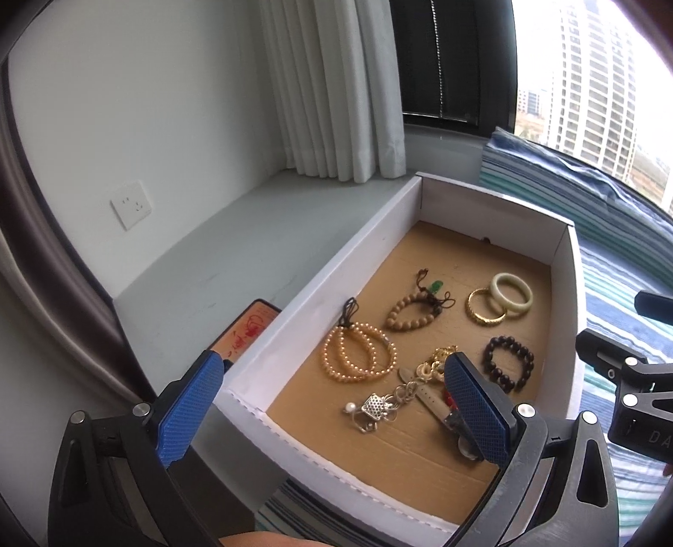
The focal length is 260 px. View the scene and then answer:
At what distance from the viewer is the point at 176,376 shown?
0.326 meters

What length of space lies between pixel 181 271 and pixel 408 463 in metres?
0.543

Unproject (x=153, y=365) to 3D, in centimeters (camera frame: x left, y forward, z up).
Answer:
(30.5, 34.3, -15.2)

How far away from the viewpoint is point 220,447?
9.63 inches

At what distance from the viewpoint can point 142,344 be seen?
374 millimetres

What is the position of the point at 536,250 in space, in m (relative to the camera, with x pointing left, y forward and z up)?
(-0.361, 0.376, 0.043)

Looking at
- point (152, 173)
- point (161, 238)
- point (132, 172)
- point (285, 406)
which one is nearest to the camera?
point (285, 406)

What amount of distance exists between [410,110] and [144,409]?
0.879 m

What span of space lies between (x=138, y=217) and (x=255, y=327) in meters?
0.423

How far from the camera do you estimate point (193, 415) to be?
76mm

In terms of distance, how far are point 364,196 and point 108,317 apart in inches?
26.49

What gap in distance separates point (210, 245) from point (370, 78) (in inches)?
21.30

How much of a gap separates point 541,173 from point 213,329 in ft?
2.435

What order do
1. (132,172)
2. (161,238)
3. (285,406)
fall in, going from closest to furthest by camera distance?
(285,406), (132,172), (161,238)

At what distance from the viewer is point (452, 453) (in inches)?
8.39

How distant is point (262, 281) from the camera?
448mm

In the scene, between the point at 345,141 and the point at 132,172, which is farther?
the point at 345,141

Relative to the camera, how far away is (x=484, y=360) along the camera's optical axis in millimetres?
282

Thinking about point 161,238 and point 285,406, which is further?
point 161,238

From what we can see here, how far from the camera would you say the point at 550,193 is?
443 mm

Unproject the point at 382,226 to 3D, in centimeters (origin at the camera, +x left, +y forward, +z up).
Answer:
(-6.5, 36.8, 6.7)

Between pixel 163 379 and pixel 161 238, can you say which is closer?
pixel 163 379

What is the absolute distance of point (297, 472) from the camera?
148 millimetres
